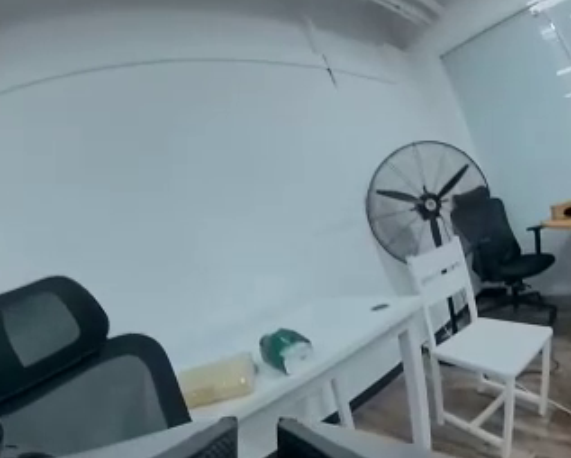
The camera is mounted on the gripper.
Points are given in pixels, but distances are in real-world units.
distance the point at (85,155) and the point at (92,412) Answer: Close to 43.6 inches.
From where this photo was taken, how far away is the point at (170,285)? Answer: Looks like 43.2 inches.
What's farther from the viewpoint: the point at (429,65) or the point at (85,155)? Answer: It would be the point at (429,65).
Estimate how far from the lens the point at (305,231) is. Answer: I'd estimate 60.0 inches.
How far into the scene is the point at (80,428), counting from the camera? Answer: 11.7 inches.
